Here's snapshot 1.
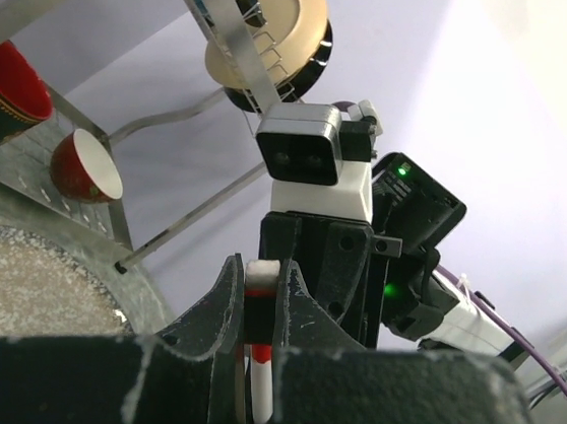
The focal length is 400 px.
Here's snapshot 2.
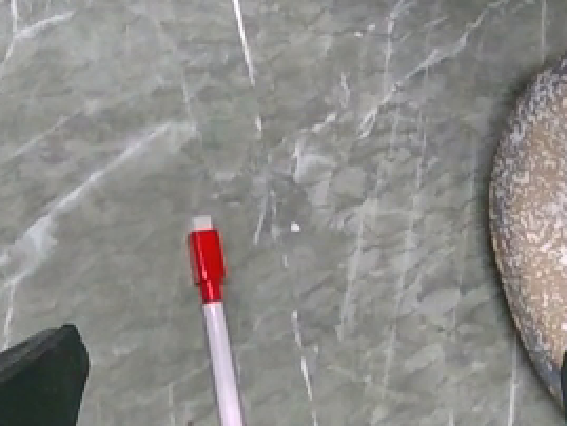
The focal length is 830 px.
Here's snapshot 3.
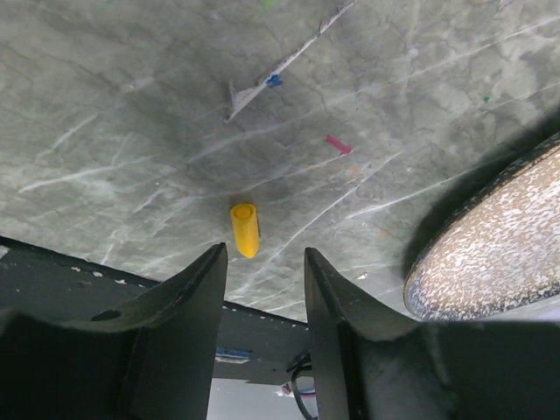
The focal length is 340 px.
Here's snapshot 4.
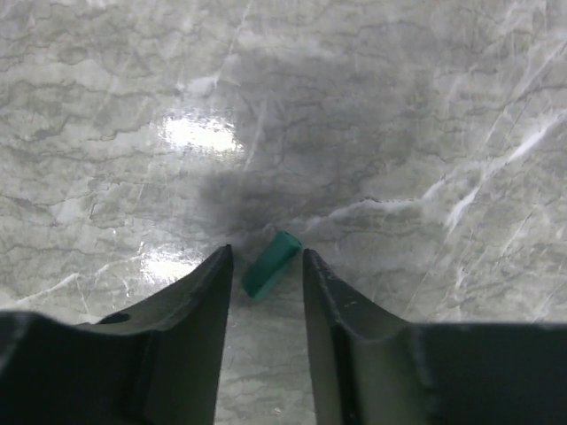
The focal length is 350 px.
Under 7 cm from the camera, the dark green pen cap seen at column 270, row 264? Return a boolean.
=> False
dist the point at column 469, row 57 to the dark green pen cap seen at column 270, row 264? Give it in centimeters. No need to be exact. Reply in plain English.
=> Straight-line distance, the point at column 469, row 57 to the dark green pen cap seen at column 270, row 264: 12 cm.
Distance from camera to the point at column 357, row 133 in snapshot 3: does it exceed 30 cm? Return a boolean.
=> False
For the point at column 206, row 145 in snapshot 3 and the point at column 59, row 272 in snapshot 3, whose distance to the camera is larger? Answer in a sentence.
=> Between the point at column 206, row 145 in snapshot 3 and the point at column 59, row 272 in snapshot 3, the object deeper in the scene is the point at column 59, row 272 in snapshot 3.
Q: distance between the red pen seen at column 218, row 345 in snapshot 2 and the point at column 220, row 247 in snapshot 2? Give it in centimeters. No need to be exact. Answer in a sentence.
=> Going straight from the red pen seen at column 218, row 345 in snapshot 2 to the point at column 220, row 247 in snapshot 2 covers 4 cm.
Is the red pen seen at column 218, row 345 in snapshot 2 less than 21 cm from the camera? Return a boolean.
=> False
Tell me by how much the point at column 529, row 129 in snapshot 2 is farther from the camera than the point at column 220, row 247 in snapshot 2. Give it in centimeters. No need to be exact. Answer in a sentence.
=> Along the optical axis, the point at column 529, row 129 in snapshot 2 is offset behind the point at column 220, row 247 in snapshot 2 by 9 cm.
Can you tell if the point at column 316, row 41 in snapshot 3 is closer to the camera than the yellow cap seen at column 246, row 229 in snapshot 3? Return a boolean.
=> True
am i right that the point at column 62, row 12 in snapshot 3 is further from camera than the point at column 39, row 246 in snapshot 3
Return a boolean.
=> False
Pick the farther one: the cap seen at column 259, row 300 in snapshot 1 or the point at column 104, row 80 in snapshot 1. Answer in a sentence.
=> From the camera's viewpoint, the farther of the cap seen at column 259, row 300 in snapshot 1 and the point at column 104, row 80 in snapshot 1 is the point at column 104, row 80 in snapshot 1.
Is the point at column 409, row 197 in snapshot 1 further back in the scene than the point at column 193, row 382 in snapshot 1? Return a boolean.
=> True
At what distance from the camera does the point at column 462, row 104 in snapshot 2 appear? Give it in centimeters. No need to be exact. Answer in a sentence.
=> From where the picture was taken, the point at column 462, row 104 in snapshot 2 is about 48 cm away.
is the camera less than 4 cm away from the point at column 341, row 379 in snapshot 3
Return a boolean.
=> False
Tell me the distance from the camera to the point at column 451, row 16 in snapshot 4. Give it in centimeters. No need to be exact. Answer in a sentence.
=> Relative to the camera, the point at column 451, row 16 in snapshot 4 sits at a depth of 13 cm.
